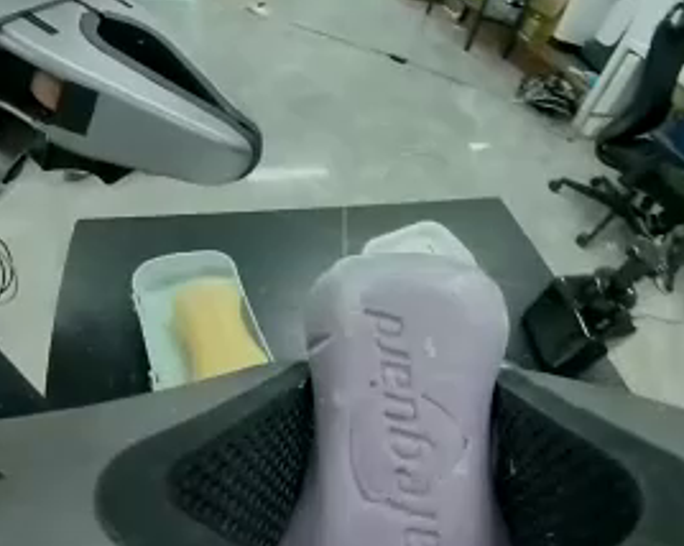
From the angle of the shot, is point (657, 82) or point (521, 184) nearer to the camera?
point (657, 82)

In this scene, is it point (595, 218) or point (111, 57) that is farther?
point (595, 218)

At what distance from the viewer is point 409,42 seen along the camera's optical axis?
8.940ft

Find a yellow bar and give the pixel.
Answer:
[202, 320]

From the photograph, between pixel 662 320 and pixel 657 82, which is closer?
pixel 657 82

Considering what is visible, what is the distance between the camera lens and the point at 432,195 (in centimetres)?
161.8

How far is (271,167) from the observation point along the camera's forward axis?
1.545 metres

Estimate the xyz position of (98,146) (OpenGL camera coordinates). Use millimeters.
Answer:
(-90, 41, -127)

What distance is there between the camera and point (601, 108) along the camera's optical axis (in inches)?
80.94

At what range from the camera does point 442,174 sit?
1.717 meters

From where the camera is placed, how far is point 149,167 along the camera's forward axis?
0.138 meters

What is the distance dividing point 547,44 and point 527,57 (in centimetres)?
23.2

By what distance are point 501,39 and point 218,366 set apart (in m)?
3.967

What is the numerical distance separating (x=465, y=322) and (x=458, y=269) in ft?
0.046

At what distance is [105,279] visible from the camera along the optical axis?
0.314m

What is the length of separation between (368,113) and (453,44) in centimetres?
171.5

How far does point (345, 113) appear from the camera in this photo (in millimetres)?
1882

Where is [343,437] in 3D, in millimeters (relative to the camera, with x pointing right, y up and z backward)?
(0, -36, -85)
